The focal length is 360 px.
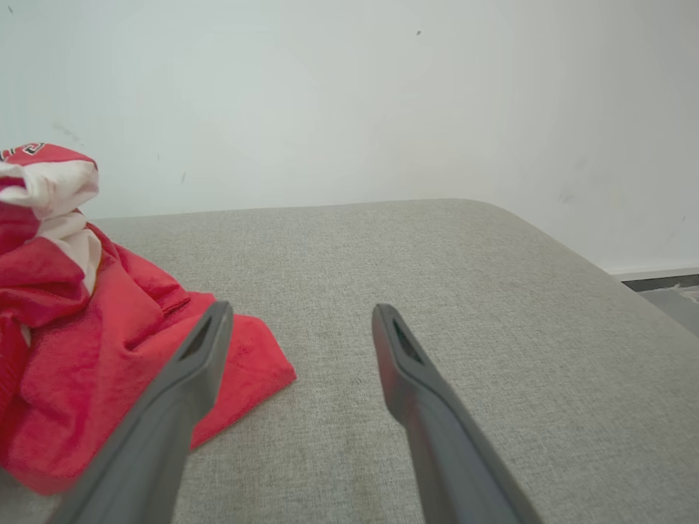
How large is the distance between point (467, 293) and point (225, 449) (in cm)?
20.5

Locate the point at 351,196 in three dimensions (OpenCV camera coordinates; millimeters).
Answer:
(1, -116, 642)

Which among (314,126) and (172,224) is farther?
(314,126)

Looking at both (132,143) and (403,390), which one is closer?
(403,390)

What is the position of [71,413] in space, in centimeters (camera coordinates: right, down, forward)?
(-11.2, 6.2, 13.0)

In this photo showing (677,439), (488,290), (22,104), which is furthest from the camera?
(22,104)

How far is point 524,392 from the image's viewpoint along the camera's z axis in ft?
0.71

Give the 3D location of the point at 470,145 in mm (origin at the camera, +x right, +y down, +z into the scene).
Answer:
(207, -202, 650)

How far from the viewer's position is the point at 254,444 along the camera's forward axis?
16.9cm

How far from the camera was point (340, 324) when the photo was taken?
0.24 metres

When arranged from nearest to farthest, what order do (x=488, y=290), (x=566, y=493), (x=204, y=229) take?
(x=566, y=493)
(x=488, y=290)
(x=204, y=229)

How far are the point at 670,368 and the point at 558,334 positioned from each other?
68 mm

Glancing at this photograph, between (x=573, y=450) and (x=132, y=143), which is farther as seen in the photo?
(x=132, y=143)

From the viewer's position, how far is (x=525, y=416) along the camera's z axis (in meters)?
0.20

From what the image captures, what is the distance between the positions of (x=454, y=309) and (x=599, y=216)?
71.5 centimetres

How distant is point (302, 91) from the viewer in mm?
534

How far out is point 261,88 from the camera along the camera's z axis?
0.52 m

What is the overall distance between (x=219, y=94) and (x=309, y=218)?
0.876ft

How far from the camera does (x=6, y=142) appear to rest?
0.46 meters

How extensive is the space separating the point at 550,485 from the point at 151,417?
186 millimetres

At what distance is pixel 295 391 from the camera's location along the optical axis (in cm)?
19.5

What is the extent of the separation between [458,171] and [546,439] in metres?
0.55

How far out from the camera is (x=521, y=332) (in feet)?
0.85
